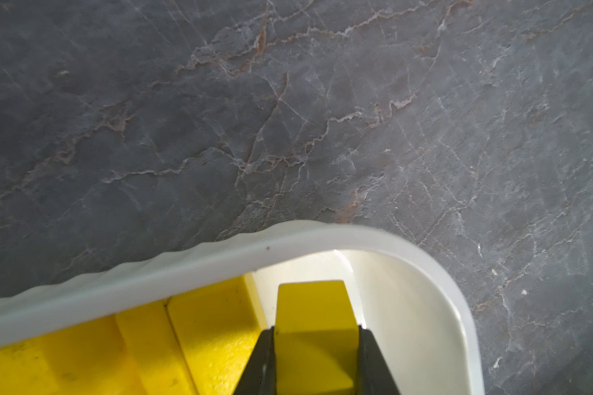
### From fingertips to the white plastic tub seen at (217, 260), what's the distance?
It's 5.3 centimetres.

